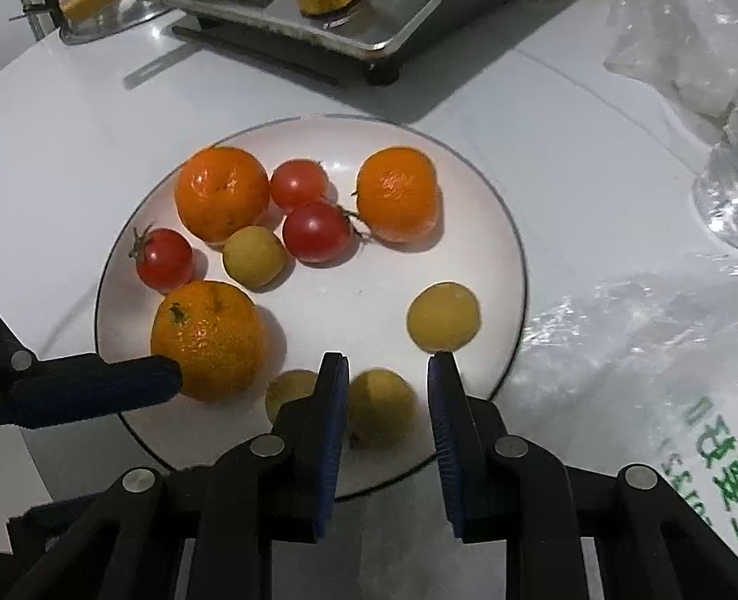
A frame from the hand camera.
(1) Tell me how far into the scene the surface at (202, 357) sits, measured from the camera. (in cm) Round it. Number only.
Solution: 14
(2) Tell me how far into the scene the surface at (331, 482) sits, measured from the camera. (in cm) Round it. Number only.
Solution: 9
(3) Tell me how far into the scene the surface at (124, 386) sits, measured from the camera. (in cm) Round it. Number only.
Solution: 10
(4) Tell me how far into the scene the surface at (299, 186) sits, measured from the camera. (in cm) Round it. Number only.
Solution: 19
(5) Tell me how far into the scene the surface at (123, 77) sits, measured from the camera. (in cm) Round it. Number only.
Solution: 32
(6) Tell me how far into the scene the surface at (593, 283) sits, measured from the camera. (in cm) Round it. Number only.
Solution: 18
